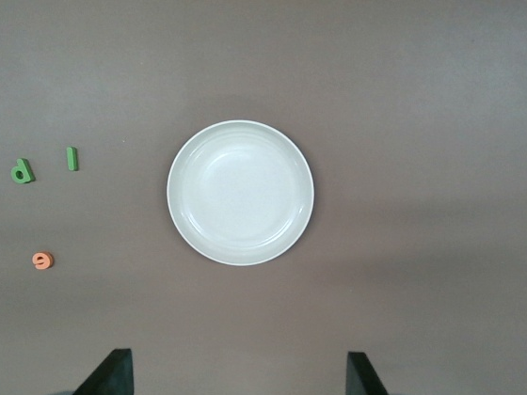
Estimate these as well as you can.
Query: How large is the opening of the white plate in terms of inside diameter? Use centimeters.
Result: ~18.9 cm
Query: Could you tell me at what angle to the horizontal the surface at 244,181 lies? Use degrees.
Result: ~1°
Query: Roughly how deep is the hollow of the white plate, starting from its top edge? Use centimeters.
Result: ~1.8 cm
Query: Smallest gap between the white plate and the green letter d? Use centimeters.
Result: ~19.3 cm
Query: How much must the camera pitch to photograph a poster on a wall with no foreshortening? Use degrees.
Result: ~81°
